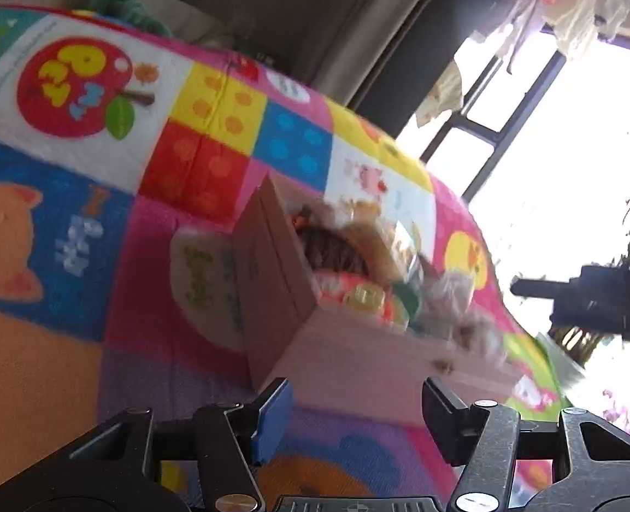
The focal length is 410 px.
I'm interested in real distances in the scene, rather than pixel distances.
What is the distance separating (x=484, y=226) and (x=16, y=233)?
277.1 centimetres

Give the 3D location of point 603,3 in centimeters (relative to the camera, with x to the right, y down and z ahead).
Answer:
(141.2, -134.9, 139.6)

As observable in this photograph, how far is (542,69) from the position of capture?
2.38 metres

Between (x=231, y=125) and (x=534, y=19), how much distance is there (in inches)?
99.18

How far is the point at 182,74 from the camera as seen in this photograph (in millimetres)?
392

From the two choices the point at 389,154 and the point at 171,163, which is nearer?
the point at 171,163

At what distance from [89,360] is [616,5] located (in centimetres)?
249.2

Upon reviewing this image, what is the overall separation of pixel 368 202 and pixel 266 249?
0.875 ft

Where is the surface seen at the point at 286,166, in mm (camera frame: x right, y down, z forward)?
(-32, -98, 444)

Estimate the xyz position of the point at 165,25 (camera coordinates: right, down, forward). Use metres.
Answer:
(-0.342, -0.515, 0.767)

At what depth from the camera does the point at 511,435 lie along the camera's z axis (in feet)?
0.25

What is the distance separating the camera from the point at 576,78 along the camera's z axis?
2.18m

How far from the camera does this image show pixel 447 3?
92.7 centimetres

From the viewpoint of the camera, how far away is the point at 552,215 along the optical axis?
219.1 cm

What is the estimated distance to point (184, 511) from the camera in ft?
0.18

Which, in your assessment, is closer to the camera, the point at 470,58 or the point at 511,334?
the point at 511,334

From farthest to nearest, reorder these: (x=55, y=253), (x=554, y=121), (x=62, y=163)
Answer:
(x=554, y=121), (x=62, y=163), (x=55, y=253)

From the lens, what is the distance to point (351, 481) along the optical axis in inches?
7.45

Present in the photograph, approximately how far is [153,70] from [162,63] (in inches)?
0.67

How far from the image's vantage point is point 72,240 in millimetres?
228

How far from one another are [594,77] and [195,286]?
113.45 inches

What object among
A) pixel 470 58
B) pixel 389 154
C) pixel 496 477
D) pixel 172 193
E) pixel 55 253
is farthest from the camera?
pixel 470 58

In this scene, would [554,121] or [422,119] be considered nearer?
[422,119]
